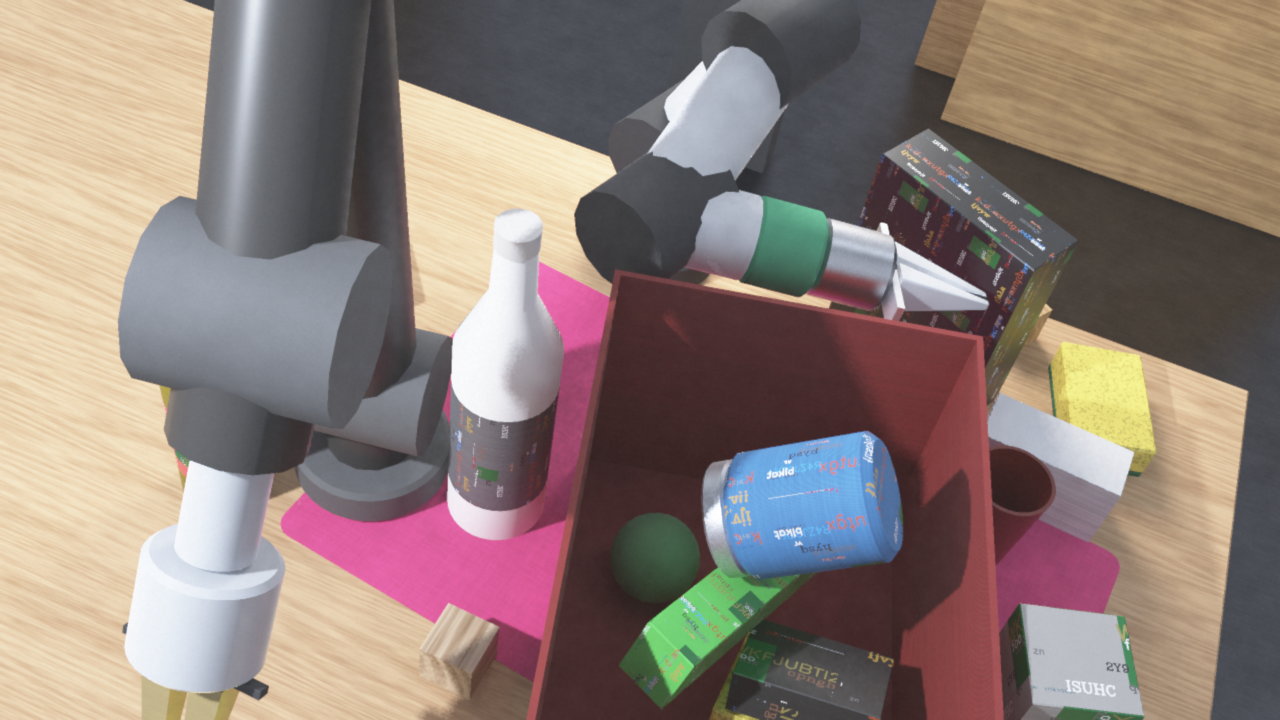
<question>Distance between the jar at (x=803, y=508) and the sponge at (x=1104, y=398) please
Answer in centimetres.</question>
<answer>48.0 cm</answer>
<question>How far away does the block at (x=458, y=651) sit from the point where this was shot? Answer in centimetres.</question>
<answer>93.0 cm</answer>
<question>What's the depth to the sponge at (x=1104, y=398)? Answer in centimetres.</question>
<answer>116.7 cm</answer>
